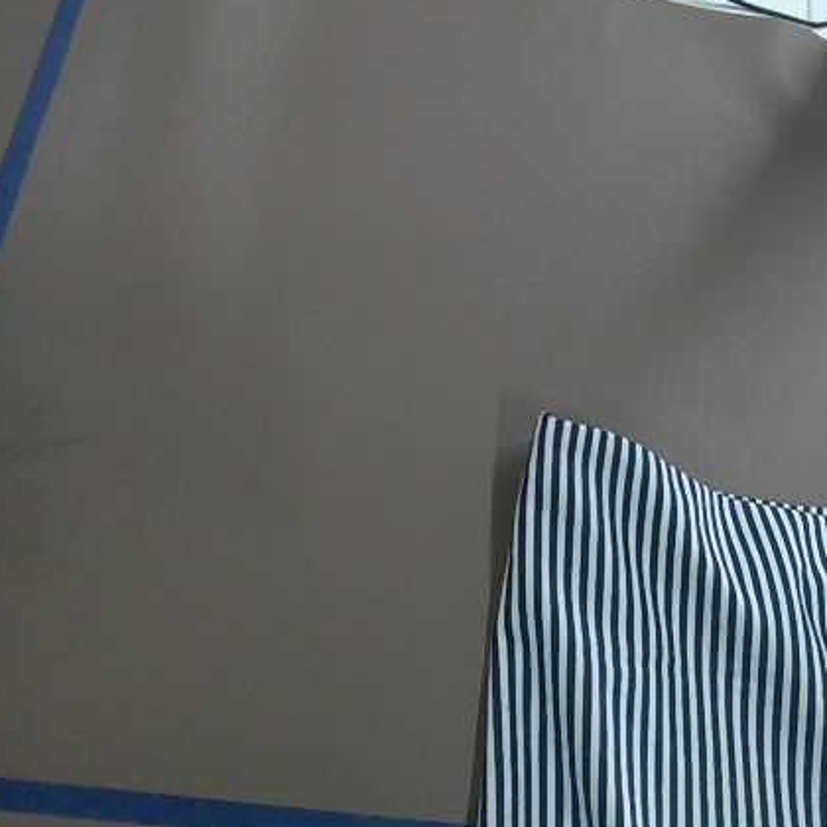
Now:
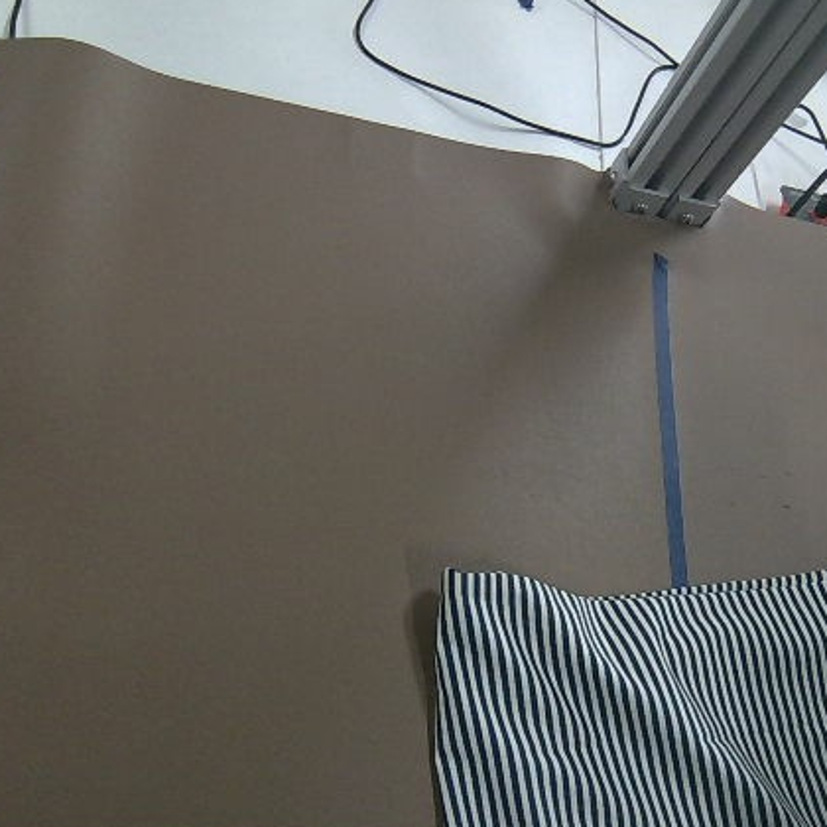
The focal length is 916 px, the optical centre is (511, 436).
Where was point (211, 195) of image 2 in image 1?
[373, 52]
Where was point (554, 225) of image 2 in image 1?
[774, 102]
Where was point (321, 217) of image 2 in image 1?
[499, 82]
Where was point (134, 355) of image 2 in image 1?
[280, 234]
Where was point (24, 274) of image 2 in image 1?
[159, 134]
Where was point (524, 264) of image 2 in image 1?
[737, 148]
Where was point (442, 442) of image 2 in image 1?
[633, 356]
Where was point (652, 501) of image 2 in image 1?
out of view
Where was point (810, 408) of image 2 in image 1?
out of view
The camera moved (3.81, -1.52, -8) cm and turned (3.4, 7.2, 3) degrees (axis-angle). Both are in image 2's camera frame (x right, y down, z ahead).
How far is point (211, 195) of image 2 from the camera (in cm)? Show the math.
Same point in image 1: (373, 52)
Lens distortion: small
With the camera's turn undone = (373, 52) rotated by (-3.4, -7.2, -3) degrees = (238, 115)
Parallax in y = 115 - 195 = -80 px
Pixels from centre = 115 - 436 = -321 px
Depth = (focal length · move down - pixels from centre · move ahead) / parallax = (916 · (-1.52) - (-321) · (-8)) / (-80) = (-1392.32 - 2568) / (-80) = -3960.32 / (-80) = 49.5 cm
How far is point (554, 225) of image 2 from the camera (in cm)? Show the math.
Same point in image 1: (774, 102)
Lens distortion: small
With the camera's turn undone = (774, 102) rotated by (-3.4, -7.2, -3) degrees = (634, 160)
Parallax in x = 634 - 554 = 80 px
Pixels from centre = 634 - 511 = 123 px
Depth = (focal length · move right - pixels from centre · move ahead) / parallax = (916 · 3.81 - 123 · (-8)) / 80 = (3489.96 - (-984)) / 80 = 4473.96 / 80 = 55.9 cm
